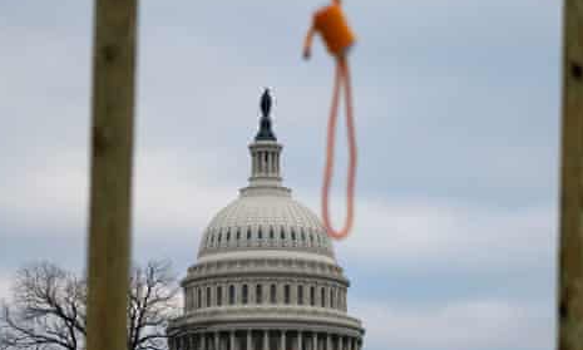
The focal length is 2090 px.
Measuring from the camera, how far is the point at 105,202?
44.1 feet

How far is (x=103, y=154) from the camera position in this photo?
13.4 meters

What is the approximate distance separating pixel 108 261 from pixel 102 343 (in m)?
0.52

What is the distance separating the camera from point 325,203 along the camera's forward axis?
1264 cm

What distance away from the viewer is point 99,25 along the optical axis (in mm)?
13476

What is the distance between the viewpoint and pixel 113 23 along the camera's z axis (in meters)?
13.5

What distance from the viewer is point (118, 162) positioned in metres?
13.4

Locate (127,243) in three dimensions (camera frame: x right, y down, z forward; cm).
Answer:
(-106, 44, 1349)

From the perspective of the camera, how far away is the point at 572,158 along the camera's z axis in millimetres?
12952

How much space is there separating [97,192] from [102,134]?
0.37 m

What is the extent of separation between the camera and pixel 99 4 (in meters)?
13.5

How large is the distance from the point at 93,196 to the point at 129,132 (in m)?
0.48

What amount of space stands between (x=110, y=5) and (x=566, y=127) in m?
3.03

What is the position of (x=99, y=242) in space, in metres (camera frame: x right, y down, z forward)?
(-1.23, 0.43, 13.43)

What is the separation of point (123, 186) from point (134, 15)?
1.10 metres

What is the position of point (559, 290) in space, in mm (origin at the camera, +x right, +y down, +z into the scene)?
(1652, 710, 12873)

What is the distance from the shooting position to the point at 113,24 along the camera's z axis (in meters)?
13.5
